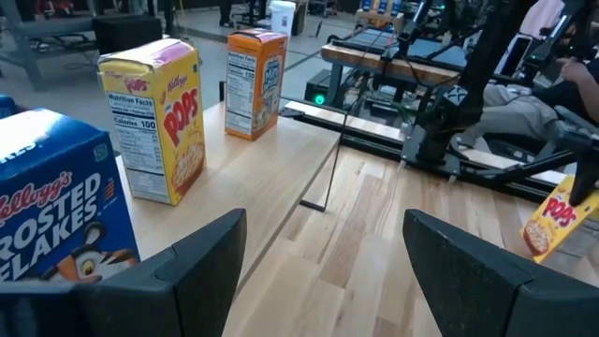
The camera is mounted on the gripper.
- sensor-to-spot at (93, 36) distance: 337 centimetres.
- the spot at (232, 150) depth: 36 centimetres.
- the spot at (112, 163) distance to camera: 14 centimetres.
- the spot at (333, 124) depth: 77 centimetres.
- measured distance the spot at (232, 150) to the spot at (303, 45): 533 centimetres.
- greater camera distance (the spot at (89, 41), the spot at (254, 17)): The spot at (254, 17).
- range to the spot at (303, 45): 524 centimetres.
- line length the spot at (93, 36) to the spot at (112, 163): 421 centimetres.
